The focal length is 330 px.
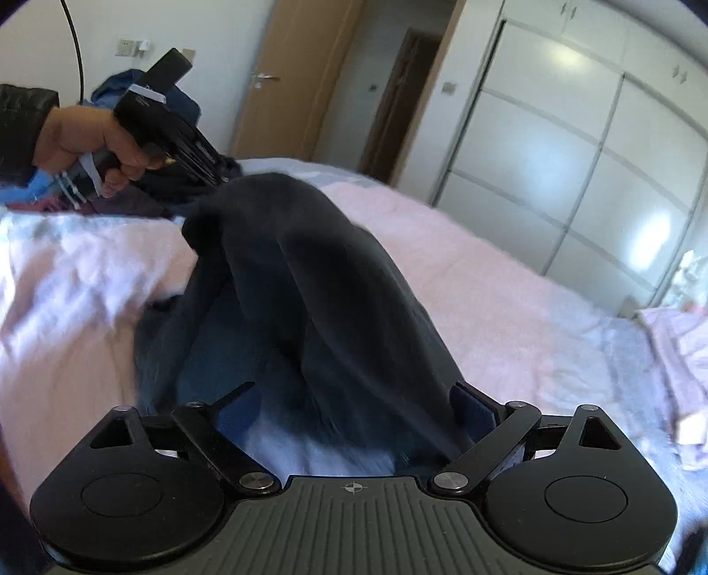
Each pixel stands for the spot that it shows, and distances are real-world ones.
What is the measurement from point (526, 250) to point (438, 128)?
0.949m

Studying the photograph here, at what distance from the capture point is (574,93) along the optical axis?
1.295 metres

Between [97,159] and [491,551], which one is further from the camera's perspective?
[97,159]

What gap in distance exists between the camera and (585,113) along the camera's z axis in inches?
51.54

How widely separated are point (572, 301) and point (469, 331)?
2.356 ft

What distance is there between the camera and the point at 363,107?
2.612 metres

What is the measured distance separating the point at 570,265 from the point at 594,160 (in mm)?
690

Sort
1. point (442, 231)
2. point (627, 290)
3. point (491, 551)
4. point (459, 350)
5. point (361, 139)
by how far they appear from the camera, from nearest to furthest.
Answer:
point (491, 551)
point (459, 350)
point (442, 231)
point (627, 290)
point (361, 139)

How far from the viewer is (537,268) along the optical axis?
5.928 ft

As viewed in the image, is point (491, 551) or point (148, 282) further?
point (148, 282)

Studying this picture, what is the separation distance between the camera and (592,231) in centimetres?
154.6

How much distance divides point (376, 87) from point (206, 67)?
1767mm

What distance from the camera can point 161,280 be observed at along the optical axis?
16.16 inches

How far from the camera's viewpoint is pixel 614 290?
1564mm

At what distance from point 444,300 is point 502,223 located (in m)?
1.454

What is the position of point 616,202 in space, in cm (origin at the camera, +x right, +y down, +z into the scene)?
(162.8, -60.8, 140.3)

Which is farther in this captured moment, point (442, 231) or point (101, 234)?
point (442, 231)

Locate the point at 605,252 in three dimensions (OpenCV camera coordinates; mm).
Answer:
(1598, -308, 1539)

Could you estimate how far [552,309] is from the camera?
88.4cm

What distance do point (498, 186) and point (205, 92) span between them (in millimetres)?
1787

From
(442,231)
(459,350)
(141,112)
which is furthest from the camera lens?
(442,231)

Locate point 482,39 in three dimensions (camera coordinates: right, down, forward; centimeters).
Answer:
(83.1, -164.7, 139.9)

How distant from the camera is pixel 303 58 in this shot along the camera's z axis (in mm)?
1587
